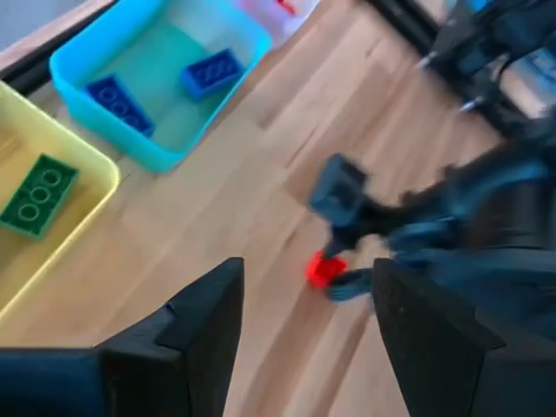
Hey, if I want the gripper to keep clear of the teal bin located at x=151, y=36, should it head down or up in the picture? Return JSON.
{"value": "down"}
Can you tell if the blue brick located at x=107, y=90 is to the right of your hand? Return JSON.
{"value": false}
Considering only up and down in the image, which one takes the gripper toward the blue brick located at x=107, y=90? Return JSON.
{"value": "up"}
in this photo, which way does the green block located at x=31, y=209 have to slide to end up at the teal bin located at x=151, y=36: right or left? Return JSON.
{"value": "right"}
